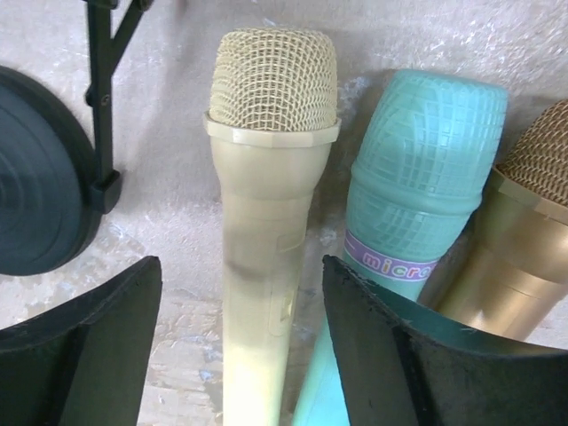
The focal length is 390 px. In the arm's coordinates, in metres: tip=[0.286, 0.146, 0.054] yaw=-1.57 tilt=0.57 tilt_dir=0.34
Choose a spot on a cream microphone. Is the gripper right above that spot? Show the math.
Cream microphone: at (271, 120)
Spot straight below the gripper: (241, 279)
Offset right in the image ≈ 0.012 m
Offset up in the image ≈ 0.062 m
Image right, in the arm's axes = (cos(yaw), sin(yaw)) = (cos(-1.57), sin(-1.57)) = (0.001, -1.000)
Image up, in the arm's axes = (-sin(yaw), cos(yaw)) = (1.000, 0.001)
Move = offset right × image right + offset up × image up = 0.012 × (0.001, -1.000) + 0.062 × (1.000, 0.001) = (0.062, -0.012) m
New position = tip + move = (0.286, 0.146) + (0.062, -0.012) = (0.348, 0.134) m
Distance to move = √(0.062² + (-0.012)²) = 0.063 m
Lined up (within 0.02 m)? 0.063 ≥ 0.02, so no
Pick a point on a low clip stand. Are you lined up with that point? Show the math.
Low clip stand: at (12, 188)
Spot straight below the gripper: (241, 279)
Offset right in the image ≈ -0.116 m
Offset up in the image ≈ 0.029 m
Image right, in the arm's axes = (cos(yaw), sin(yaw)) = (cos(-1.57), sin(-1.57)) = (0.001, -1.000)
Image up, in the arm's axes = (-sin(yaw), cos(yaw)) = (1.000, 0.001)
Move = offset right × image right + offset up × image up = -0.116 × (0.001, -1.000) + 0.029 × (1.000, 0.001) = (0.029, 0.116) m
New position = tip + move = (0.286, 0.146) + (0.029, 0.116) = (0.315, 0.262) m
Distance to move = √(0.029² + 0.116²) = 0.120 m
Lined up (within 0.02 m)? 0.120 ≥ 0.02, so no
